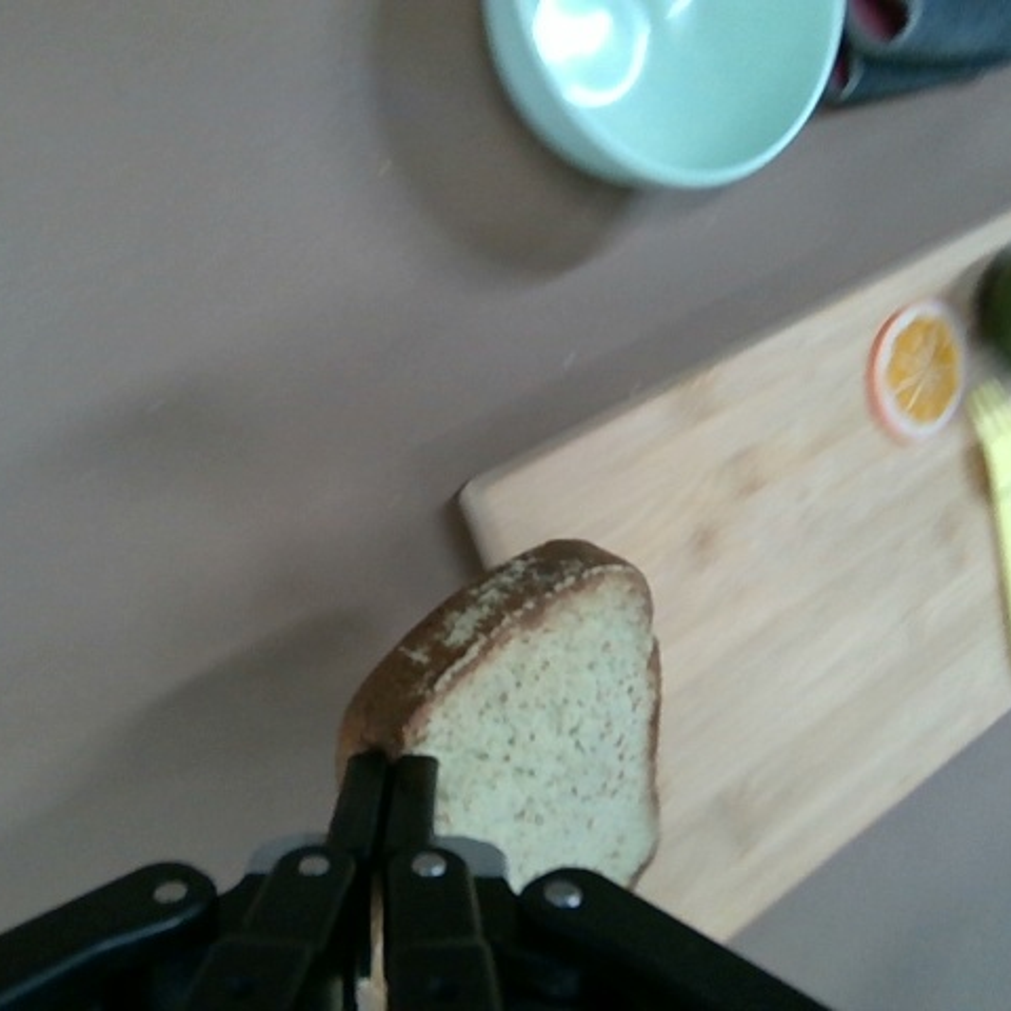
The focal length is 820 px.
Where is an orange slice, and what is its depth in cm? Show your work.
Pixel: (915, 378)
Opposite edges: (916, 304), (916, 439)
Span in the image = 439 − 304 = 135 px
Actual span ≈ 5.8 cm
Distance from the camera = focal length × actual span / span in the image = 820 × 5.8 / 135 = 35.2 cm
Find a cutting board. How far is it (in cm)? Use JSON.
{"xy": [816, 552], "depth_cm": 34.6}
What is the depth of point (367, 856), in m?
0.128
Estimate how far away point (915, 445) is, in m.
0.361
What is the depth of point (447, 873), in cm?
11.5
